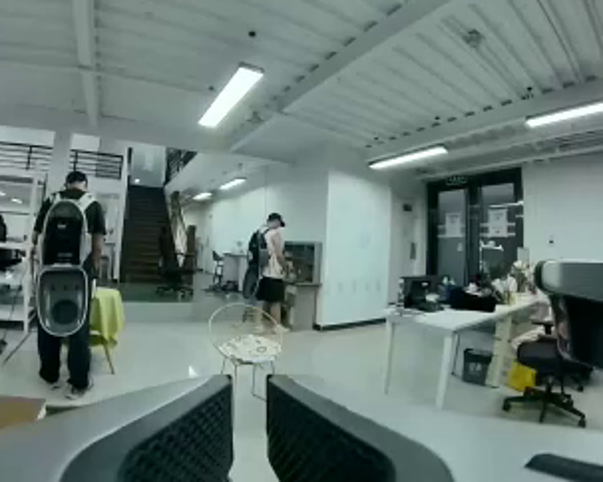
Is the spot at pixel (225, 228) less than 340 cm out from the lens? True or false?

false

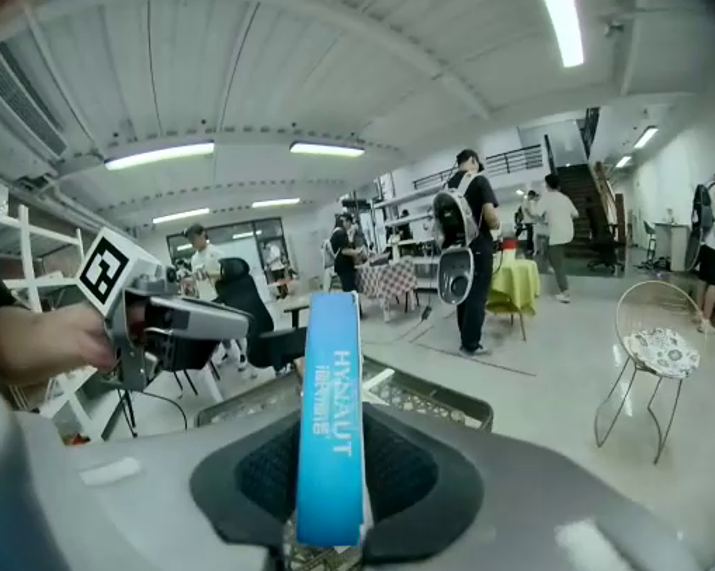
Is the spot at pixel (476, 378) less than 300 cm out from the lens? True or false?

true

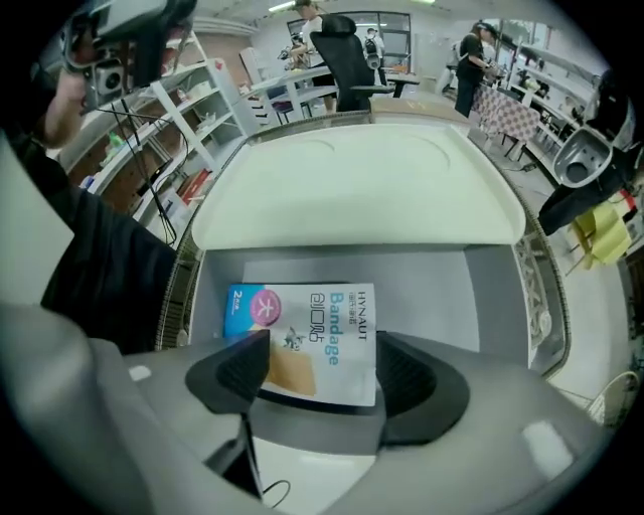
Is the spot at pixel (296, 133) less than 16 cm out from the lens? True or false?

false

